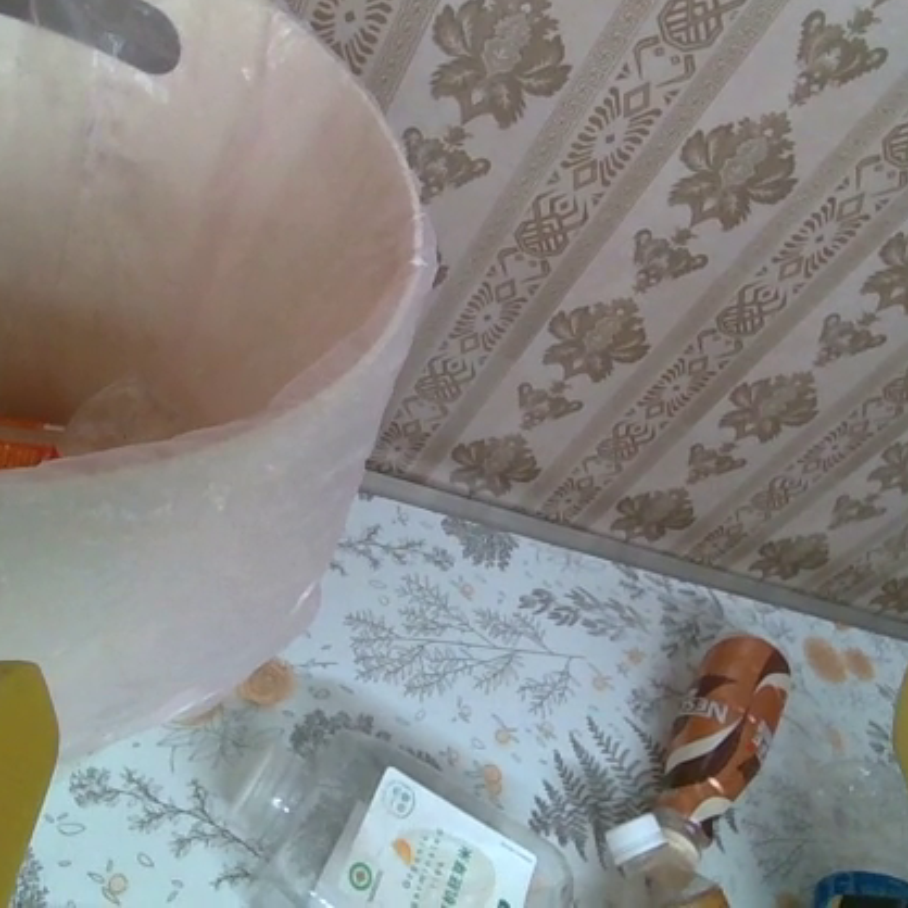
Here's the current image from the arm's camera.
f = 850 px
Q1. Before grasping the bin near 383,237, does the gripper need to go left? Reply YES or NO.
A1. YES

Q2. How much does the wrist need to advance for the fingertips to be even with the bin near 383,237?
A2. 20.2 centimeters

